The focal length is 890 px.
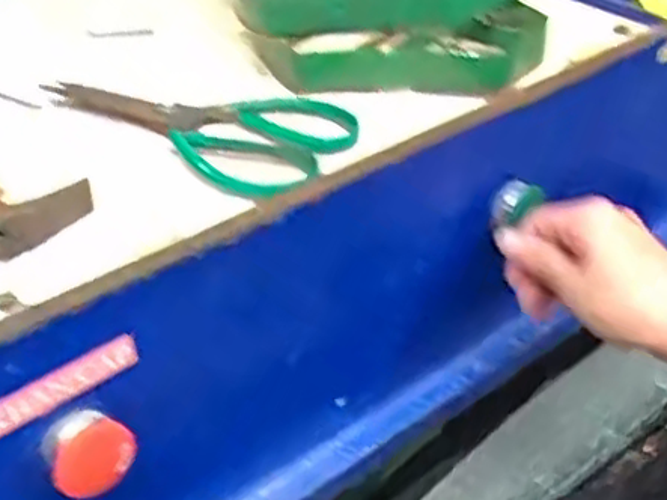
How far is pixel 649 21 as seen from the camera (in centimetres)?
66.1

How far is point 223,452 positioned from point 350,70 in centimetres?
25.5

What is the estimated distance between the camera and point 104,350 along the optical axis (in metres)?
0.43

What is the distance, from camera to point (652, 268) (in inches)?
20.37

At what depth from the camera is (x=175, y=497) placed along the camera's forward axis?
0.52 m

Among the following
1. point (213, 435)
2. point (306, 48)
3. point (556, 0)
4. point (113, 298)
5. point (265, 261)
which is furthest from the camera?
point (556, 0)

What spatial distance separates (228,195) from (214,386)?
10.7cm

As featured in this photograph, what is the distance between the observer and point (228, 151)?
1.705 ft

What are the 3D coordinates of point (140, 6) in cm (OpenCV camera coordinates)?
(-15.6, -19.7, 72.3)

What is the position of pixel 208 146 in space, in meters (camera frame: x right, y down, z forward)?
(-0.073, -0.061, 0.523)

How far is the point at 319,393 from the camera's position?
57.0 centimetres

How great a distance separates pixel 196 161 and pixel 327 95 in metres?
0.11

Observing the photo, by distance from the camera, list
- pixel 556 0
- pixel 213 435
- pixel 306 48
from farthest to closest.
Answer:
pixel 556 0 → pixel 306 48 → pixel 213 435

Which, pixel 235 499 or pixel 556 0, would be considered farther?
pixel 556 0

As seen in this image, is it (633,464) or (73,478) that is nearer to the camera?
(73,478)

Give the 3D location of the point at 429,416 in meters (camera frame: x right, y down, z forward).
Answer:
(0.067, 0.116, 0.617)

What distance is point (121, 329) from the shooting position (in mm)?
430

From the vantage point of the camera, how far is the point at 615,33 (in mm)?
664

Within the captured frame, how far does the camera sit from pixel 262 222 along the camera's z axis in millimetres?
453

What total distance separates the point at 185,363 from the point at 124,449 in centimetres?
5.5

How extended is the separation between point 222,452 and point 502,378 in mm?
224

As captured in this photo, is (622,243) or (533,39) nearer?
(622,243)
